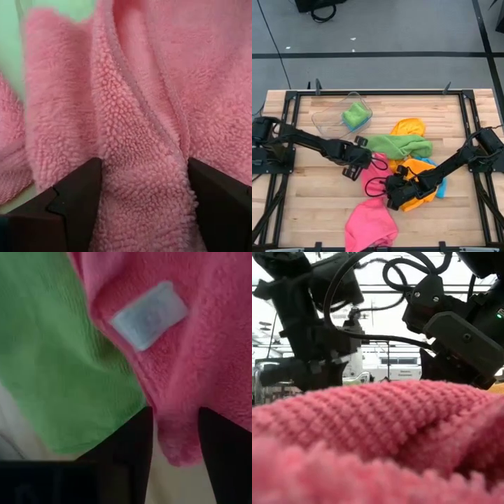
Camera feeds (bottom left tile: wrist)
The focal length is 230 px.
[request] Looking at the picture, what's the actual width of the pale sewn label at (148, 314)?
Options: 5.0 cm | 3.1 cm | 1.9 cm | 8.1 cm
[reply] 1.9 cm
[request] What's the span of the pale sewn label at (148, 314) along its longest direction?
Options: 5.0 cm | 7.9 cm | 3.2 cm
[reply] 3.2 cm
